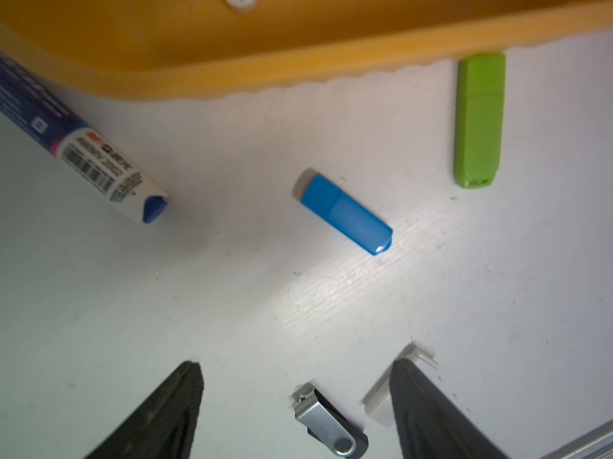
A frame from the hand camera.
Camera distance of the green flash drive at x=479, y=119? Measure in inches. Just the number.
4.8
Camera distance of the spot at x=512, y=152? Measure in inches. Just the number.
5.3
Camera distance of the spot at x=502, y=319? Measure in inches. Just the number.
6.4
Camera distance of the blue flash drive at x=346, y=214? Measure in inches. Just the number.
5.2
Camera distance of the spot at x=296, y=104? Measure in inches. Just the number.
4.9
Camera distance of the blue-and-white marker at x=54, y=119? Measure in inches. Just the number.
4.1
